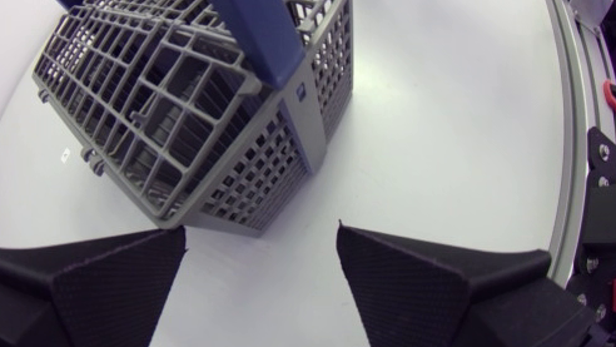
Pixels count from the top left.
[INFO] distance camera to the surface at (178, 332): 18.8 cm
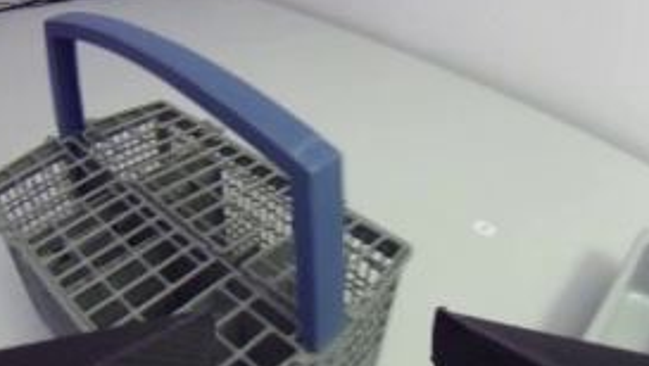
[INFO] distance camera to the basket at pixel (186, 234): 26.4 cm
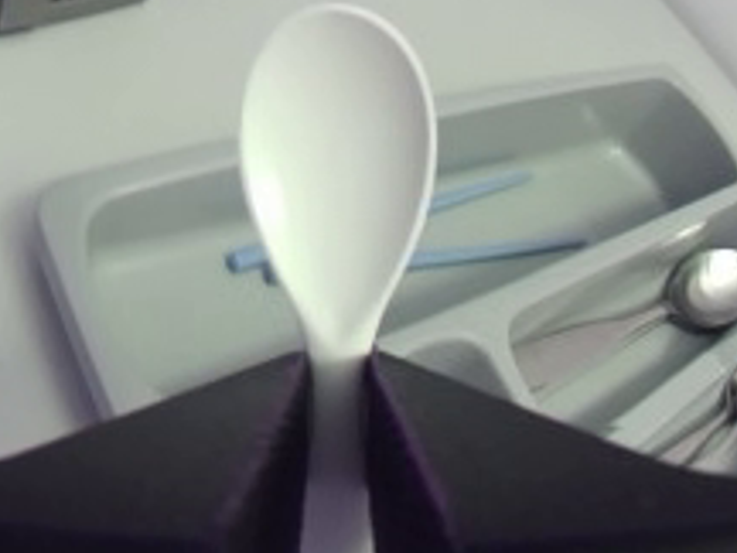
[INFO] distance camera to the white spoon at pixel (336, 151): 10.9 cm
